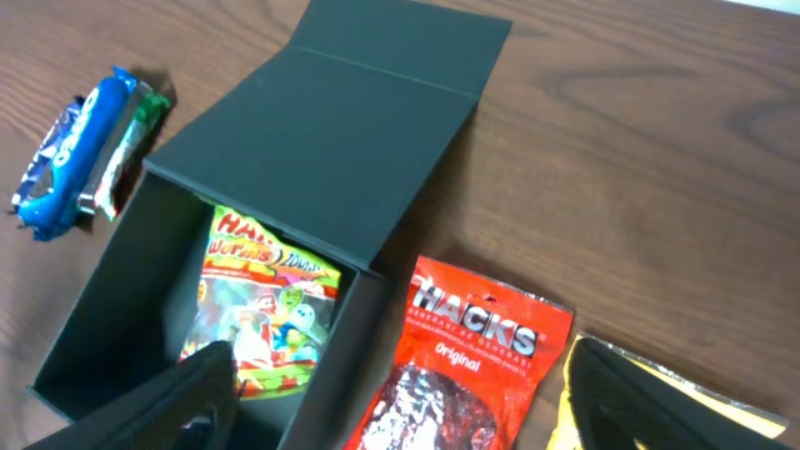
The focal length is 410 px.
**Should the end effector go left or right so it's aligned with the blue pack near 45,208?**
left

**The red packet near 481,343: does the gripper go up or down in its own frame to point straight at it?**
down

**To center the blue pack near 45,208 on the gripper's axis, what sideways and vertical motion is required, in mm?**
334 mm to the left; 74 mm down

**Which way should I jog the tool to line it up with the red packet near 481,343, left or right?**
right

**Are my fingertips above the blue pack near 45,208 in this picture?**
no

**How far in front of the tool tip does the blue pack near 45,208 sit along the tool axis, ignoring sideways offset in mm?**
277 mm

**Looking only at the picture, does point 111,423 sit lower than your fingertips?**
yes

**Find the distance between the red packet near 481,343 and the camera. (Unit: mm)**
273 mm

